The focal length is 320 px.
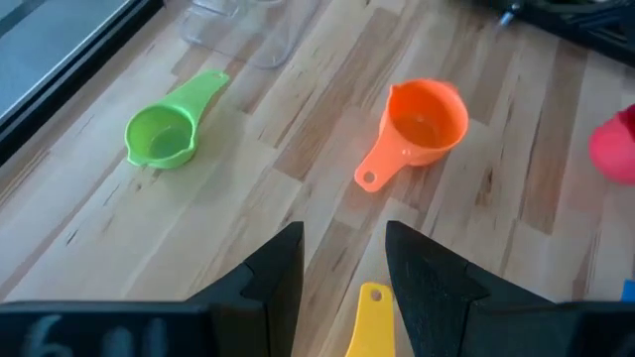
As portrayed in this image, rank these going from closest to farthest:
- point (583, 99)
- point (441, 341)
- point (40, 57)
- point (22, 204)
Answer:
point (441, 341), point (22, 204), point (583, 99), point (40, 57)

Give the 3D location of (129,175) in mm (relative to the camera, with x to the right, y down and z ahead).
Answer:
(-195, -7, 328)

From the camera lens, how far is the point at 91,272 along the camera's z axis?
292mm

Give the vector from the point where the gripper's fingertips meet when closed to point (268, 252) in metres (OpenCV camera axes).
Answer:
(-0.023, -0.001, -0.030)

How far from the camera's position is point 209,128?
14.03 inches

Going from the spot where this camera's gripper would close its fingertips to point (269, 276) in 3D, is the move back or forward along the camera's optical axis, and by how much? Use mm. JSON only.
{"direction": "back", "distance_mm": 42}

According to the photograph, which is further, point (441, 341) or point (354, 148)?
point (354, 148)

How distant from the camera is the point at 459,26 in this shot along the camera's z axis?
453 millimetres

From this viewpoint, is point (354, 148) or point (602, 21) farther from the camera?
point (602, 21)

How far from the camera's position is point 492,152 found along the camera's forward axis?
37.9 centimetres

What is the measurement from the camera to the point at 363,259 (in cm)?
31.9

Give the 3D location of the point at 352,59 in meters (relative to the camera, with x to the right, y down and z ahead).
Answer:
(0.042, -0.158, 0.412)

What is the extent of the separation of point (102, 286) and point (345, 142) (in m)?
0.277

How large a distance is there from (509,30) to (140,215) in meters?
0.536

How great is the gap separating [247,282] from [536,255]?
369mm

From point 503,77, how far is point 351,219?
291 mm

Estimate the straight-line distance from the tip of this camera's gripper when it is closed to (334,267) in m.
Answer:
0.214

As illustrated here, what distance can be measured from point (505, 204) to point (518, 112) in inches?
5.21

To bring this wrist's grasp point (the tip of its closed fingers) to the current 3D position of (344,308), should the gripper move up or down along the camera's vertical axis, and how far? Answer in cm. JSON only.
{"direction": "down", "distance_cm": 10.0}

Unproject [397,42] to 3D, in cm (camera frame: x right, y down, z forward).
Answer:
(10.4, -18.8, 43.0)

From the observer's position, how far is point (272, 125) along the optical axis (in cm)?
36.5

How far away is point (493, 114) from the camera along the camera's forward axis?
400 millimetres

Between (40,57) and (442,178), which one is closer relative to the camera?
(442,178)

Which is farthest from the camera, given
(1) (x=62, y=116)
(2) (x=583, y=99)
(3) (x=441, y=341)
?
(2) (x=583, y=99)

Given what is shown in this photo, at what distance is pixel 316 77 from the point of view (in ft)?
1.298

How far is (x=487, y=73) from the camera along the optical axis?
42.4cm

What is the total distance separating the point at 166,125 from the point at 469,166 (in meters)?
0.339
